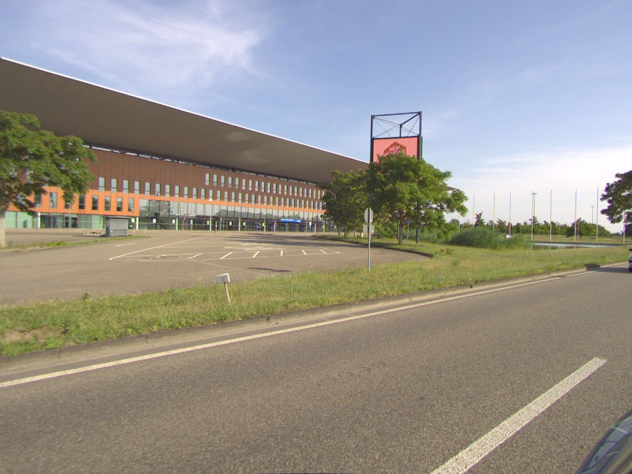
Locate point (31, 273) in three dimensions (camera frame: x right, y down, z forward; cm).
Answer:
(-924, 114, 1259)

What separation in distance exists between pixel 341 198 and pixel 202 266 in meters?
45.0

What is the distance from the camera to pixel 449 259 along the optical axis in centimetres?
2088

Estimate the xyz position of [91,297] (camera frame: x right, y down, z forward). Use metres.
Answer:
(-4.55, 1.18, 7.86)

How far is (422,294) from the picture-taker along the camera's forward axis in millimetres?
9537

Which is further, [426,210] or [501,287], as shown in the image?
[426,210]

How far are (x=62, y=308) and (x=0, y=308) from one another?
36.8 inches

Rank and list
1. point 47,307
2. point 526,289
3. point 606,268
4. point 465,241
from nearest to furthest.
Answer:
point 47,307
point 526,289
point 606,268
point 465,241

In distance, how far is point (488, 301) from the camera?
346 inches

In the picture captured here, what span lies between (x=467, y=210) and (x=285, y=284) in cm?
3282

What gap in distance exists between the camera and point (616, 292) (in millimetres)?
10454

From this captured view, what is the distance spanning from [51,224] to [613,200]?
321 ft

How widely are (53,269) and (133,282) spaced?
4.39m

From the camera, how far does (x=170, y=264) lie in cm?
1612

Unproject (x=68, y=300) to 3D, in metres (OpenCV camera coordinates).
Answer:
(-4.74, 1.17, 7.43)

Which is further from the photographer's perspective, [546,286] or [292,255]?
[292,255]

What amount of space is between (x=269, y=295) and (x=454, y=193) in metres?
33.6

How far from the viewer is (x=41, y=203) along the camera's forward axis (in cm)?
7386

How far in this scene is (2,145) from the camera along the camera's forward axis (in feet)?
82.0

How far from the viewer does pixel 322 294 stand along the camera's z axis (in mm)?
8408

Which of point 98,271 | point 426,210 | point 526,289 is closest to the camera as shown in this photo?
point 526,289

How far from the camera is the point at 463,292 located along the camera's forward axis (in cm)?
1023
